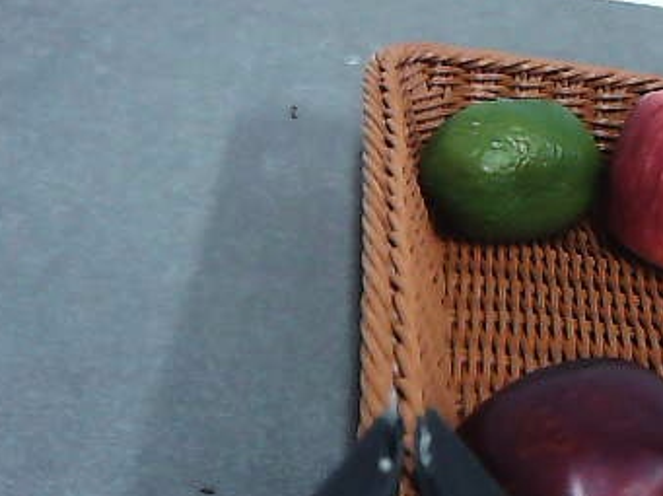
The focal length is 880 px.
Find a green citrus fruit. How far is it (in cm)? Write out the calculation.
Location: (510, 166)
Opposite edges: (510, 100), (510, 240)
Span in the image = 240 - 100 = 140 px
Physical span ~ 5.6 cm
Depth = focal length * physical span / span in the image = 880 * 5.6 / 140 = 35.2 cm
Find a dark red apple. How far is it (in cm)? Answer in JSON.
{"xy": [592, 442], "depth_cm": 19.9}
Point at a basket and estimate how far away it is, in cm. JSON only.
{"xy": [461, 316], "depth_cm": 32.3}
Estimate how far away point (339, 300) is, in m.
0.339
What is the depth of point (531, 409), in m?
0.209
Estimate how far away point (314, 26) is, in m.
0.579
